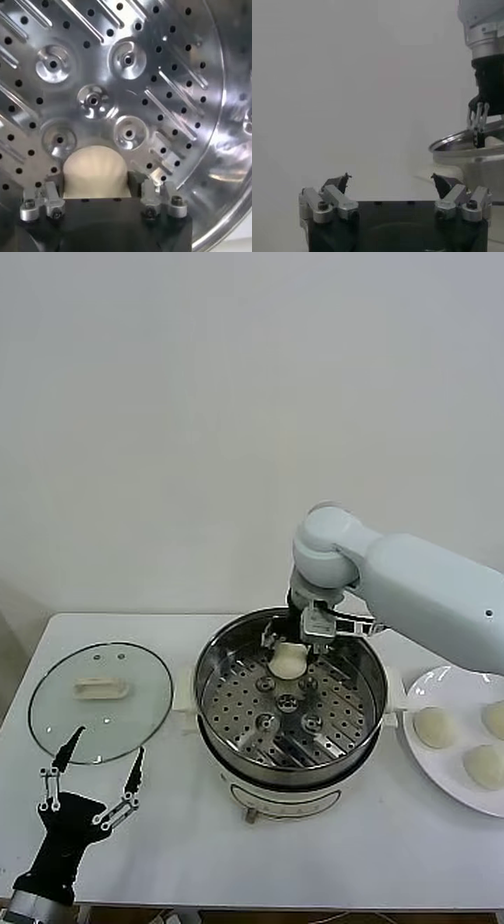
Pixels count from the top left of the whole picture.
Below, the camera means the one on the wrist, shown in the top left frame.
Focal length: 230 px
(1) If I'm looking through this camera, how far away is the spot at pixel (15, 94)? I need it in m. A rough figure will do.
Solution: 0.19 m
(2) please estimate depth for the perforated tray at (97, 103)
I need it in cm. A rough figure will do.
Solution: 22 cm
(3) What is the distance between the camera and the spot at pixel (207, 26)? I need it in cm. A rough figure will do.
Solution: 24 cm
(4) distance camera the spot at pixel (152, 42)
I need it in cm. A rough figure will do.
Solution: 22 cm
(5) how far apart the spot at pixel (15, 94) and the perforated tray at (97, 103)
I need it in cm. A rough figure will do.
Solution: 8 cm
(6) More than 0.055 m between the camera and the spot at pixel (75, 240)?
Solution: yes
